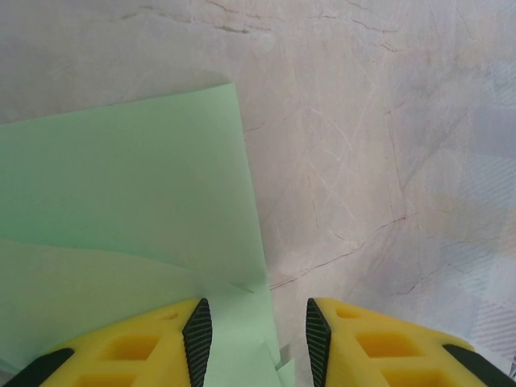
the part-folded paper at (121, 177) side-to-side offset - left by 0.031m
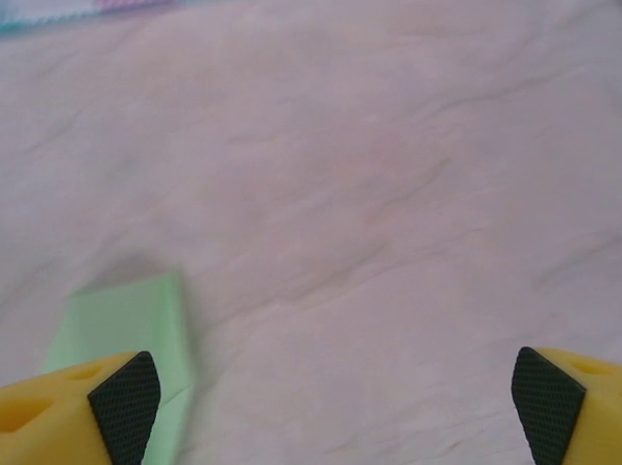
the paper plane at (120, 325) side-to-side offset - left by 0.159m
